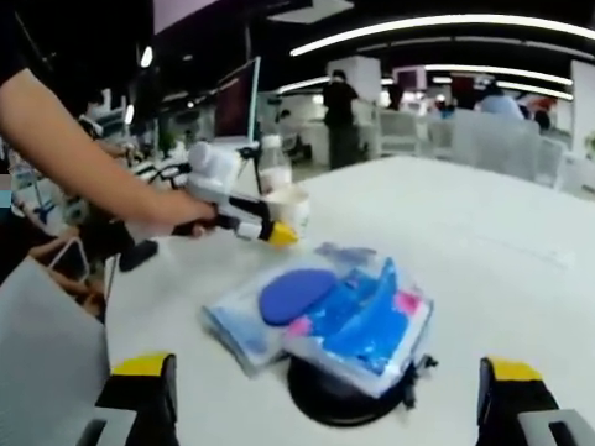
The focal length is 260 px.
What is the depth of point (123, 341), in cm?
25.1
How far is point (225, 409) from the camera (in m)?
0.19
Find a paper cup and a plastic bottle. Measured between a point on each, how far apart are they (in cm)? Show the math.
Paper cup: pixel (288, 203), depth: about 39.7 cm
Plastic bottle: pixel (275, 164), depth: about 45.6 cm
Gap in the image plane: about 8.8 cm
Depth gap = 45.6 - 39.7 = 5.9 cm
Total distance = sqrt(gap in the image plane^2 + depth gap^2) = sqrt(8.8^2 + 5.9^2) = 10.6 cm
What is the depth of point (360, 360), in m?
0.18
